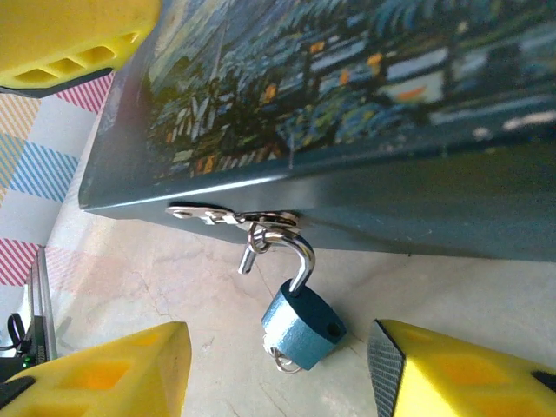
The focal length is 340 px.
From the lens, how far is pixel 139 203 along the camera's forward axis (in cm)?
8.9

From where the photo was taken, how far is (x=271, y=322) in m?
0.113

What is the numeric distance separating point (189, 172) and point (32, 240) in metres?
0.694

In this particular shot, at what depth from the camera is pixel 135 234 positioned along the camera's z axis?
0.942 feet

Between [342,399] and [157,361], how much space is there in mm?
69

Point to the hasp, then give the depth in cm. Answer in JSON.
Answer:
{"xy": [228, 215], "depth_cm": 7.7}

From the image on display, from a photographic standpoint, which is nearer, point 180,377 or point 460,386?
point 460,386

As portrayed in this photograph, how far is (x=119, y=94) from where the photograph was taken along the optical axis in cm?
13.5

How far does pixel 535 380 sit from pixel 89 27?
0.142m

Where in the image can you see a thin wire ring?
[280,360]

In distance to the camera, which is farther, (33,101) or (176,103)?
(33,101)

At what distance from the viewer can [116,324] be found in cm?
26.2

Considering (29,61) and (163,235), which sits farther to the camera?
(163,235)

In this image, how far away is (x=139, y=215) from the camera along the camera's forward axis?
10.9 cm

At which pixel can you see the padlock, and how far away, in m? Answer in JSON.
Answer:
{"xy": [303, 326], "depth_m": 0.103}

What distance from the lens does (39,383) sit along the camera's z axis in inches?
2.49

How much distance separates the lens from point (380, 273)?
0.372 feet

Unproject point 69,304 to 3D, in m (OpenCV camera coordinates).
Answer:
(-0.224, 0.104, 0.372)

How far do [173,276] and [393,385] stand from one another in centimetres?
17.0

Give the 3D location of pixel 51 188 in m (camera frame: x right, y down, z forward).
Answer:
(-0.399, -0.037, 0.608)
